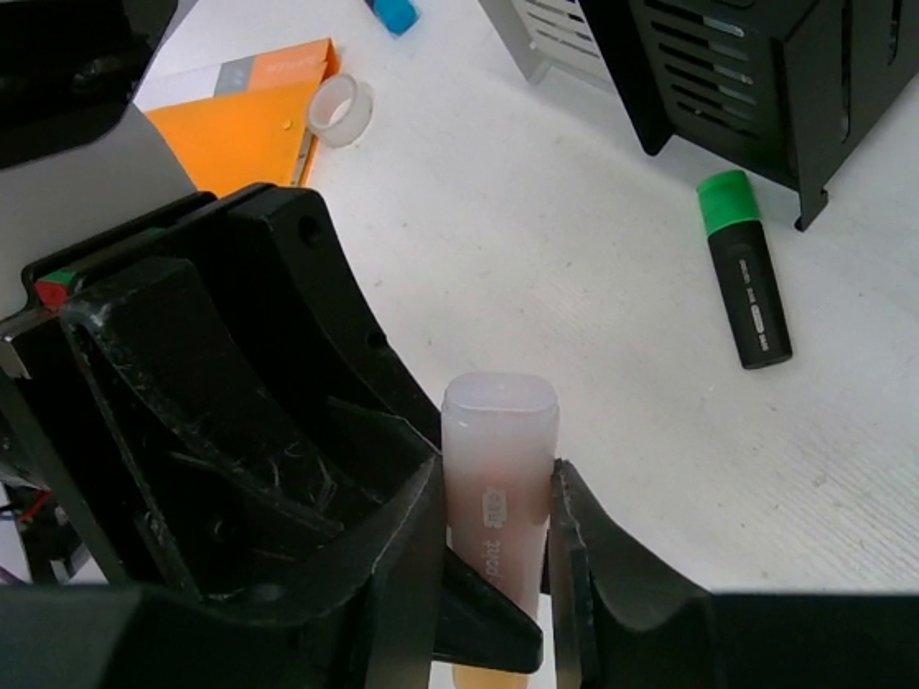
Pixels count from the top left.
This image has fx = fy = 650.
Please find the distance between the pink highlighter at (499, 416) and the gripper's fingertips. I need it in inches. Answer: 1.1 inches.
